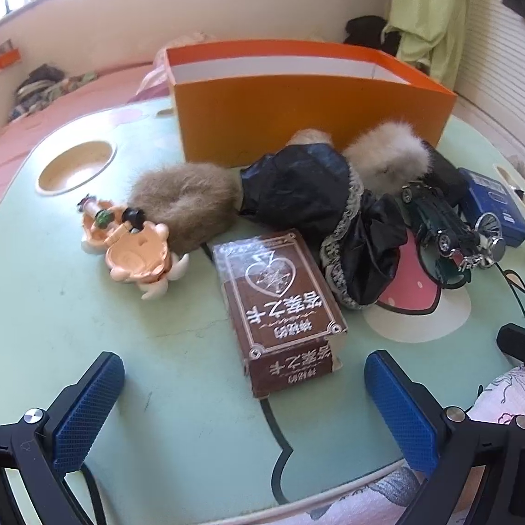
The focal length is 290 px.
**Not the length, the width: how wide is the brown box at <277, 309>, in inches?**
1.5 inches

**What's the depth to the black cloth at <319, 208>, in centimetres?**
11.7 centimetres

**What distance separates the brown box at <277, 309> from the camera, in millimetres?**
101 millimetres

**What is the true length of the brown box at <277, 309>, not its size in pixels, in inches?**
2.5 inches

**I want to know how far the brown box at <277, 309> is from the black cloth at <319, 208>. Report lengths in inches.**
1.9 inches

